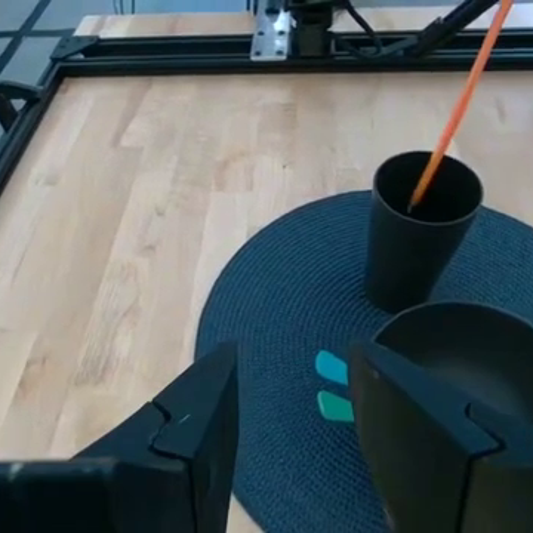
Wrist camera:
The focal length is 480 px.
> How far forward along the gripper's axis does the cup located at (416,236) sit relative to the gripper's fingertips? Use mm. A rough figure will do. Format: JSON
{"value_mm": 228}
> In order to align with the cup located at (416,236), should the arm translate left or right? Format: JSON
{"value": "right"}
